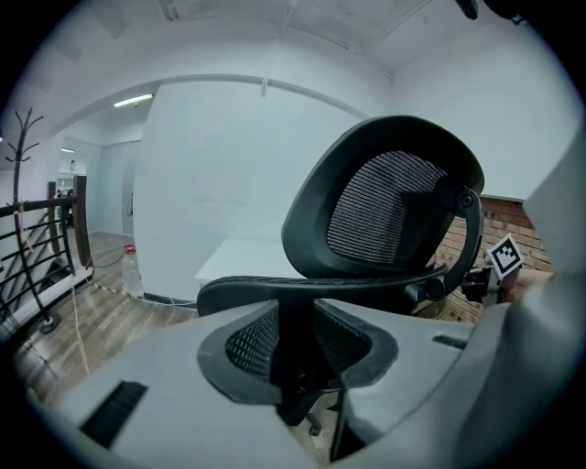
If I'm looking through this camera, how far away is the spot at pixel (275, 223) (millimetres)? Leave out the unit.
1119
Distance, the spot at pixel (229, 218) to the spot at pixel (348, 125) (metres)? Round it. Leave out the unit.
1.38
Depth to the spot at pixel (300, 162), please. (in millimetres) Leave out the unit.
1059
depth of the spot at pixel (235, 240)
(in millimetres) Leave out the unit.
1016
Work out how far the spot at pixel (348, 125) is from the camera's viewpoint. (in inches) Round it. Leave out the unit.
42
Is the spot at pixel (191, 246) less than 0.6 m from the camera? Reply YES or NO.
NO
